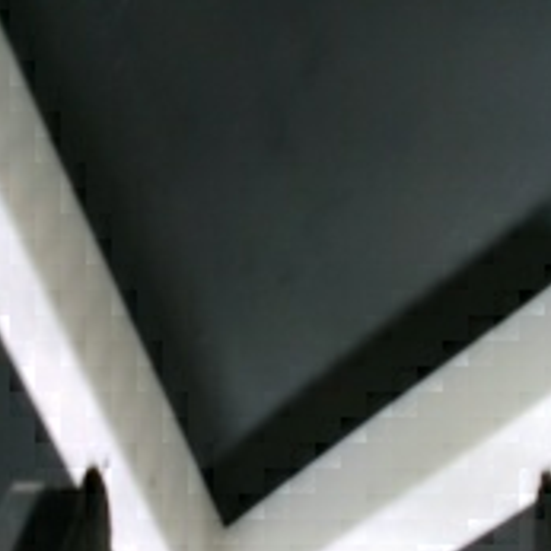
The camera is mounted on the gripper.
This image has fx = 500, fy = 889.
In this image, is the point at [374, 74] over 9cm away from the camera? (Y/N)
Y
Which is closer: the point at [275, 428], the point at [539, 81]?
point at [539, 81]
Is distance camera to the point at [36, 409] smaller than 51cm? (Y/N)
Y
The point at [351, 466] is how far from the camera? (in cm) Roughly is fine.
19
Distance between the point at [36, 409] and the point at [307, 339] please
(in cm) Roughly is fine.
11
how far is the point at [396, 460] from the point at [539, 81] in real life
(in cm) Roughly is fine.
8
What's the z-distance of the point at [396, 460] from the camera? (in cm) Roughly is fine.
18
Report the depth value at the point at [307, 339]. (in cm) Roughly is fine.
19
